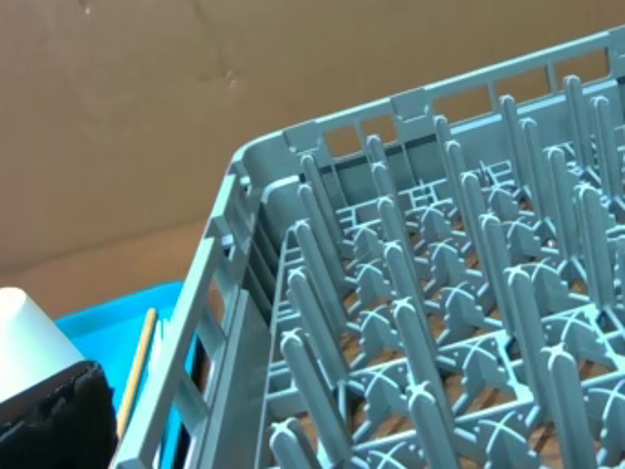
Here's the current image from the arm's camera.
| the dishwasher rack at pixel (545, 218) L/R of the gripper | right |
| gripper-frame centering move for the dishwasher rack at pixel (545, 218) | 10.7 cm to the right / 13.3 cm down |
